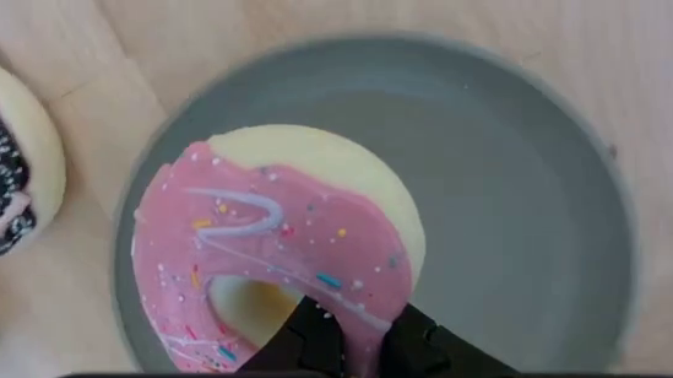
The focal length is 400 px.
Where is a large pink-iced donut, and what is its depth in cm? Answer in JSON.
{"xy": [277, 208], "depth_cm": 8.0}
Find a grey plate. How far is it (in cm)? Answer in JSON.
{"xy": [498, 160], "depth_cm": 14.7}
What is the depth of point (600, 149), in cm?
14.8
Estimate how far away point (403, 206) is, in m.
0.084
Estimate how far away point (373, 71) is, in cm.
14.3
